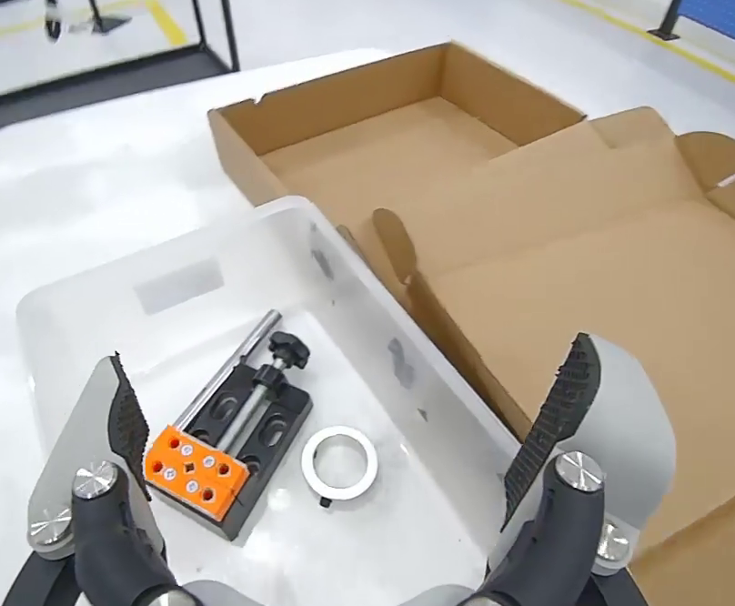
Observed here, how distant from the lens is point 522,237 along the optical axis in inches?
14.13

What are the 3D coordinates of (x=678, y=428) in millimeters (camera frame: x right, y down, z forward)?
(178, 73, 251)

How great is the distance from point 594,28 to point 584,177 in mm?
2660

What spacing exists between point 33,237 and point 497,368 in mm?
447

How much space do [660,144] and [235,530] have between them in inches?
19.11

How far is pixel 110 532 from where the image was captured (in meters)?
0.07

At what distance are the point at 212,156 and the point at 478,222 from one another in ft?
1.06

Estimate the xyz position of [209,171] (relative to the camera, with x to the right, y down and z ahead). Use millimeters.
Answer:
(-180, -142, 483)

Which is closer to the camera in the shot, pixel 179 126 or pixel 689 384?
pixel 689 384

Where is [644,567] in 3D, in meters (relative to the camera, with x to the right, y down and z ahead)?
(0.166, 0.160, 0.254)

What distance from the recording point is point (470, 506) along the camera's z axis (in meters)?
0.26

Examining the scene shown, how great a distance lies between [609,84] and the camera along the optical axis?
6.678 ft

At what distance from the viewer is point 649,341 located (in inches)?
11.56

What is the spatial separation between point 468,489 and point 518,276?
6.28 inches

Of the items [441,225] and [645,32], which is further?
[645,32]

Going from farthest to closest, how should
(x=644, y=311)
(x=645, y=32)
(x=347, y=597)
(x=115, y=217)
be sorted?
(x=645, y=32) > (x=115, y=217) > (x=644, y=311) > (x=347, y=597)

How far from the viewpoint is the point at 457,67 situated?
56.0 centimetres

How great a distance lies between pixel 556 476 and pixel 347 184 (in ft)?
1.42

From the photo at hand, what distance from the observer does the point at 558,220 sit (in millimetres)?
371

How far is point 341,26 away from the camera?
239.4cm

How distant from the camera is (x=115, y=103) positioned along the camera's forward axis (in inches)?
22.46

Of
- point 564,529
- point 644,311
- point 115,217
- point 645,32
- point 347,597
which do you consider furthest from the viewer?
point 645,32

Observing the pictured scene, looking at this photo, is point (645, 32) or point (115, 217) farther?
point (645, 32)
